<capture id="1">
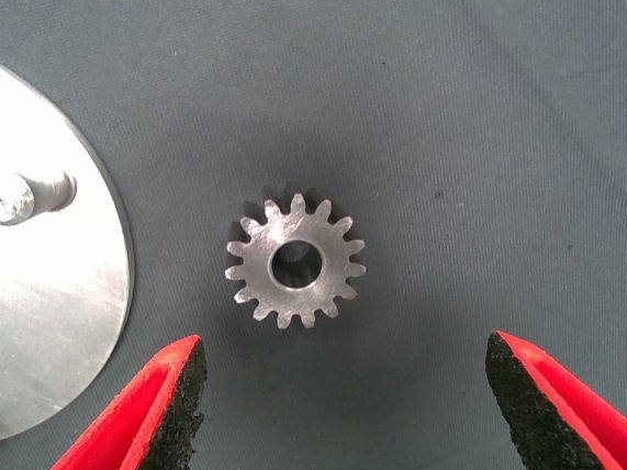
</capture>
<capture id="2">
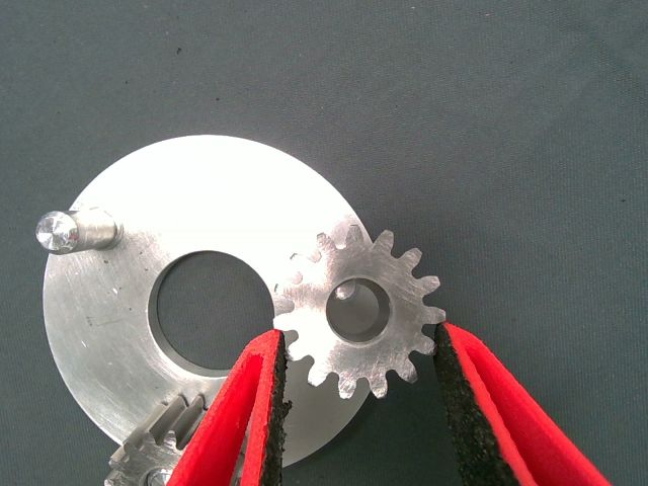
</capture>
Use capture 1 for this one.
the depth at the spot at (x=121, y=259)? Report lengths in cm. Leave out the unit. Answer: 13.3
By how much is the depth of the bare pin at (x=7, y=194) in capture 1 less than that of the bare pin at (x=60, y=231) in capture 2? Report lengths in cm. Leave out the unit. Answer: 2.1
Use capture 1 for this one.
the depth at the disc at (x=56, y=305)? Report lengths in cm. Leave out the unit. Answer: 13.4
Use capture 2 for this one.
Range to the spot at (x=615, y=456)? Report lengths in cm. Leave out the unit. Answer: 15.7
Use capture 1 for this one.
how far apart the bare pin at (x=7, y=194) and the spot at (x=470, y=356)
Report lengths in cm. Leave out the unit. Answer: 16.5
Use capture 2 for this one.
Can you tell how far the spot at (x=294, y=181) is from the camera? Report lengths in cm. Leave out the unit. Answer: 14.5
